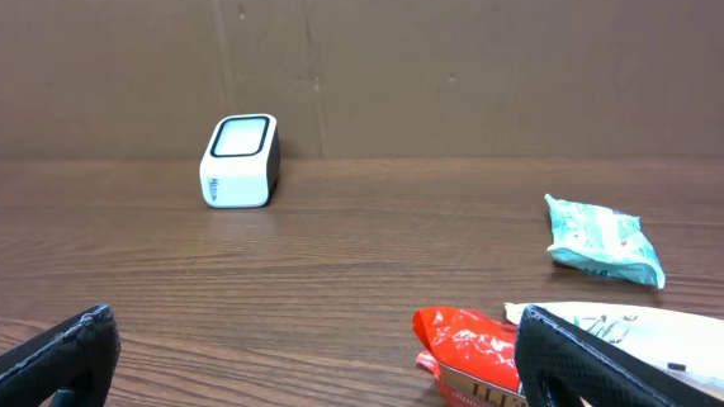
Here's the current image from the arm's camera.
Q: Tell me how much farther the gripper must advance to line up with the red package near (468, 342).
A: Approx. 10.9 centimetres.
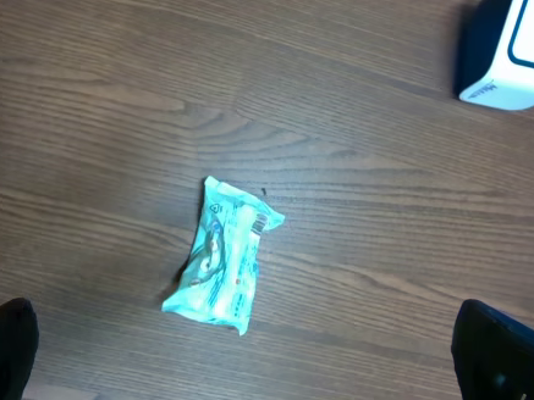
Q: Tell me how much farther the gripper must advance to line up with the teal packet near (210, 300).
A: Approx. 19.5 centimetres.
